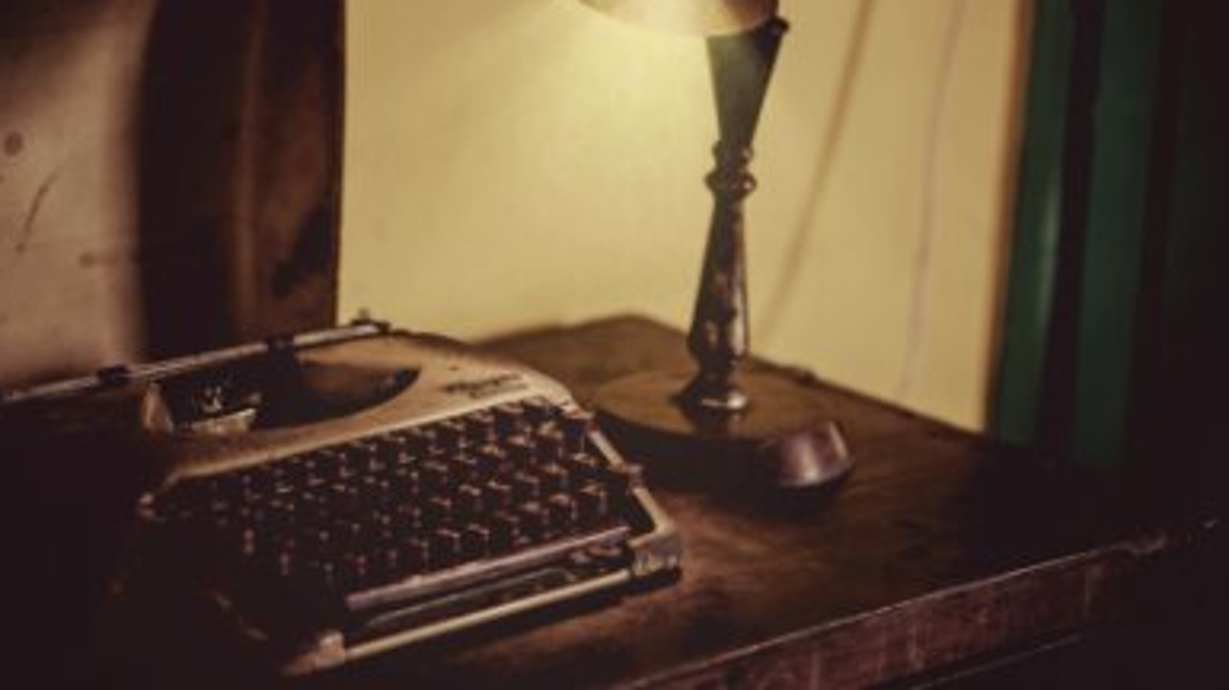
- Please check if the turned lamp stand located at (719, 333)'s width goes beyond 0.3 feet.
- Yes.
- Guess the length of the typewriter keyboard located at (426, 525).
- 0.8 feet.
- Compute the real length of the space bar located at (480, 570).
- 0.5 feet.
